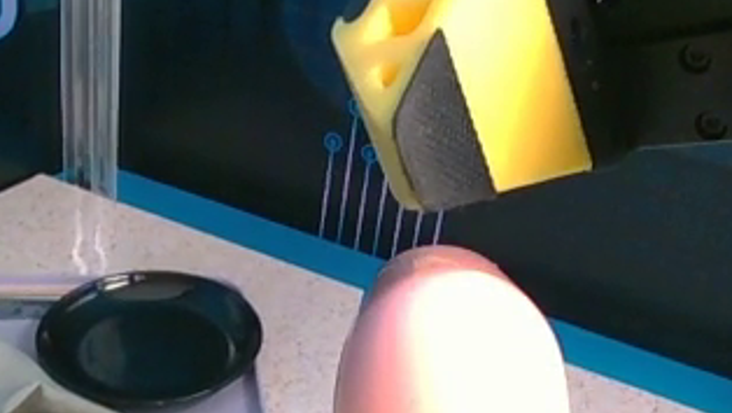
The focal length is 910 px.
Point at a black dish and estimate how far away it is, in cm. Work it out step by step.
Location: (145, 337)
Endpoints: (36, 339), (259, 339)
Size in pixels = 259 - 36 = 223 px
Physical size ≈ 14.7 cm
Distance from the camera = focal length × physical size / size in pixels = 910 × 14.7 / 223 = 60.0 cm
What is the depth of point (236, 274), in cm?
75.2
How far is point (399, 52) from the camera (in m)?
0.14
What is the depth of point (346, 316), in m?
0.72
